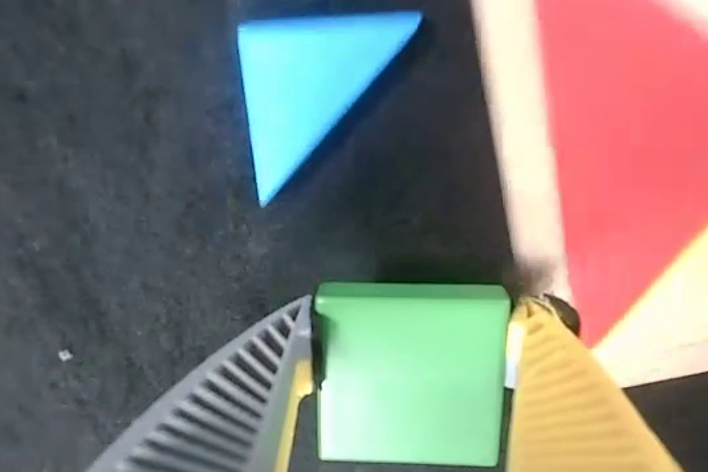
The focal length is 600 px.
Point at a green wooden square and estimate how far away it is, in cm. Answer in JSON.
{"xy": [411, 390], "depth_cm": 12.5}
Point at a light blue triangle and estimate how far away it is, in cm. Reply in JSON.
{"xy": [309, 66], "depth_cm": 11.6}
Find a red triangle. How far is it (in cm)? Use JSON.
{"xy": [662, 122], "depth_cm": 12.1}
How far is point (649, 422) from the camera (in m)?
0.158
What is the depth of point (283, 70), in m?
0.116
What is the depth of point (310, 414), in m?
0.160
